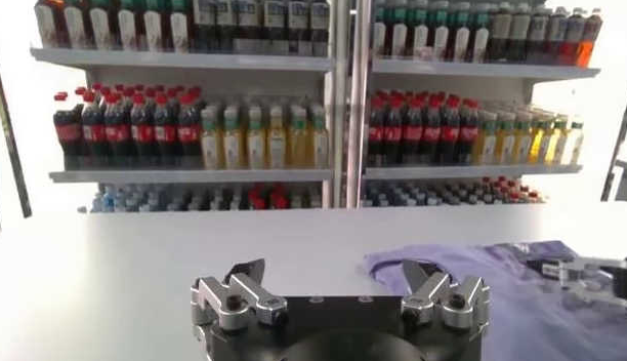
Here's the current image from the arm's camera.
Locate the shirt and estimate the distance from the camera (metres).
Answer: (x=498, y=291), 0.38 meters
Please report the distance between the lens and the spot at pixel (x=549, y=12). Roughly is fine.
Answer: ~1.17 meters
